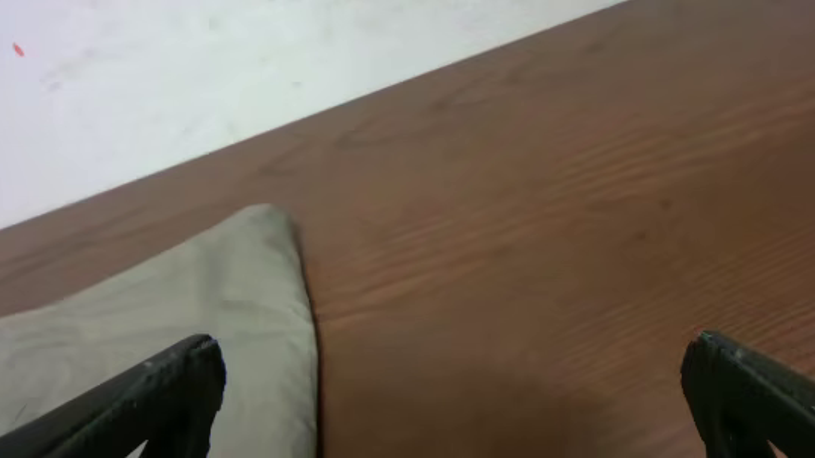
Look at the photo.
* **hand lateral shift for the shorts at column 134, row 337:** Left by 20.8 cm.
* **gripper advance to level with the shorts at column 134, row 337:** 16.9 cm.
